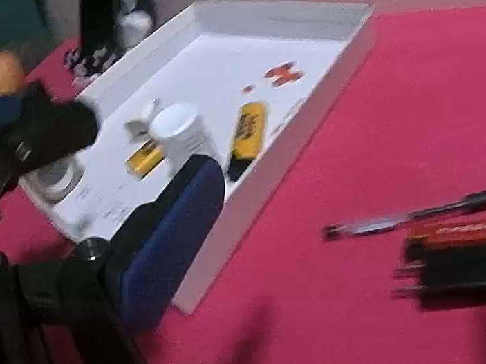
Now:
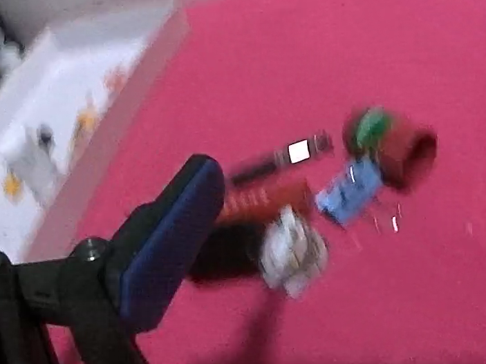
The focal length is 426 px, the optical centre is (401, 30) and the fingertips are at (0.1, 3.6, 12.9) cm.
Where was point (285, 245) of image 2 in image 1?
out of view
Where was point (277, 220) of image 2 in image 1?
out of view
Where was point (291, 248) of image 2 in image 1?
out of view
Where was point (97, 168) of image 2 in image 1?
[285, 161]
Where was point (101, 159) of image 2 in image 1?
[289, 154]
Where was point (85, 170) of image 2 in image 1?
[272, 161]
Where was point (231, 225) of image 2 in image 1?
[466, 245]
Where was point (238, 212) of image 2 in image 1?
[475, 234]
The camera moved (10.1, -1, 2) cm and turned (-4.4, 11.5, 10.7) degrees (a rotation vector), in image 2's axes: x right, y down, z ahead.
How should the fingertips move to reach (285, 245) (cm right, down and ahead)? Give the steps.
In image 1: out of view, so can't triangulate
Estimated depth: about 16.8 cm
Right of the camera: about -5.2 cm
Down from the camera: about 9.6 cm
From the fingertips = (right, down, depth) - fingertips = (-5.2, 9.6, 16.8) - (0.1, 3.6, 12.9) = (-5.3, 6.0, 3.9) cm
Would closing now pinch that exact spot? no
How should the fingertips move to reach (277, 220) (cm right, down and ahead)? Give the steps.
In image 1: out of view, so can't triangulate
Estimated depth: about 18.3 cm
Right of the camera: about -5.9 cm
Down from the camera: about 9.1 cm
From the fingertips = (right, down, depth) - fingertips = (-5.9, 9.1, 18.3) - (0.1, 3.6, 12.9) = (-6.0, 5.5, 5.4) cm
Would closing now pinch that exact spot? no
